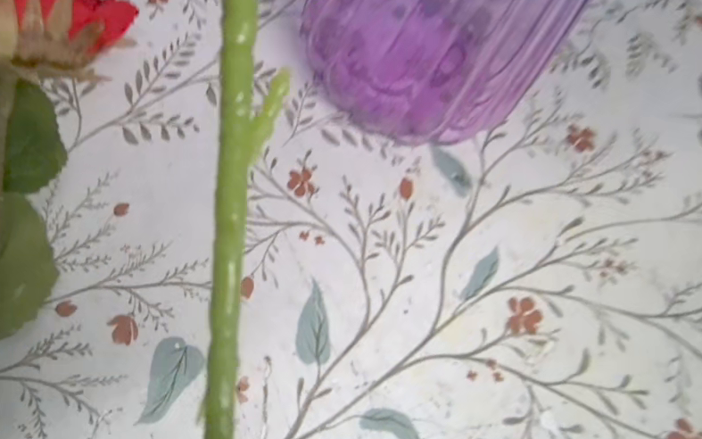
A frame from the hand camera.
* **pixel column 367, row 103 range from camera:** 263 mm
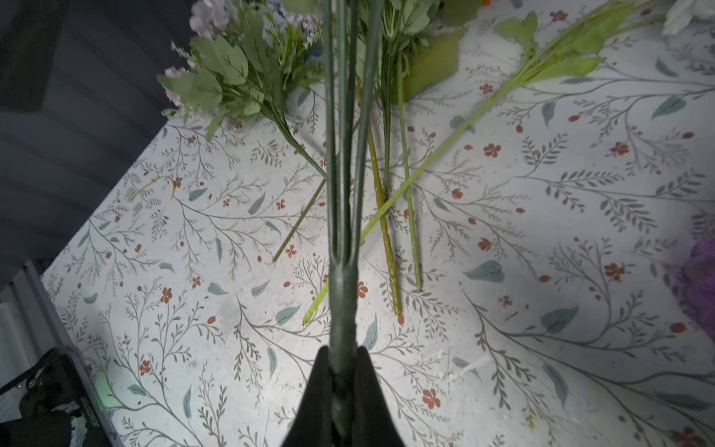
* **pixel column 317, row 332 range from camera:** 257 mm
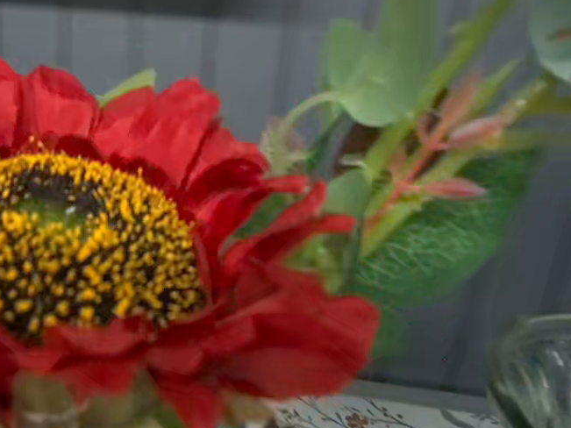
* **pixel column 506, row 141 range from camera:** 134 mm
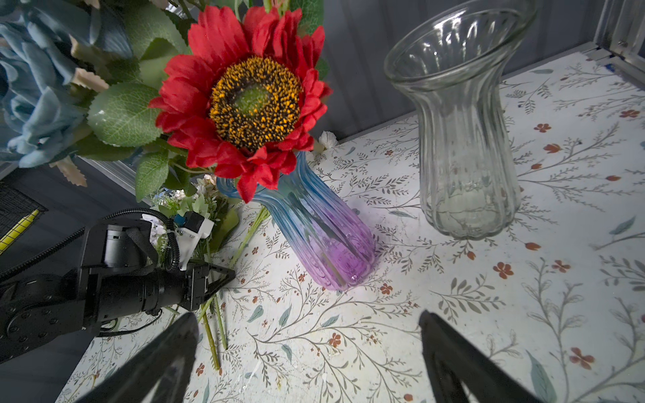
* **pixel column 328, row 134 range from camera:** 556 mm
